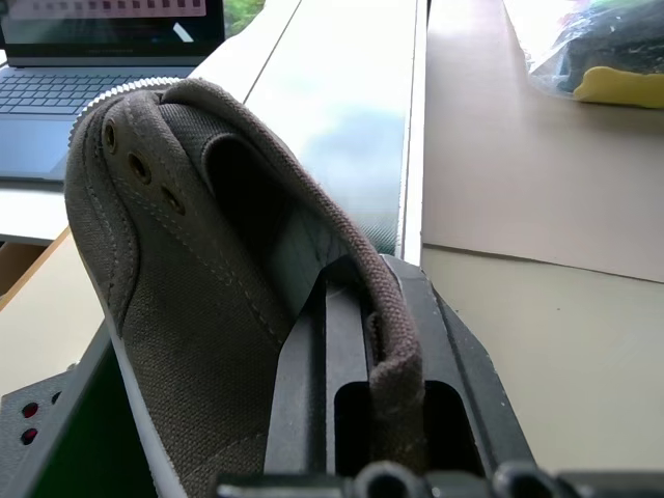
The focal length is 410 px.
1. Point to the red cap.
Not in frame.
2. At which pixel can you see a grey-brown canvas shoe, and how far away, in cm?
(196, 300), 9.4 cm
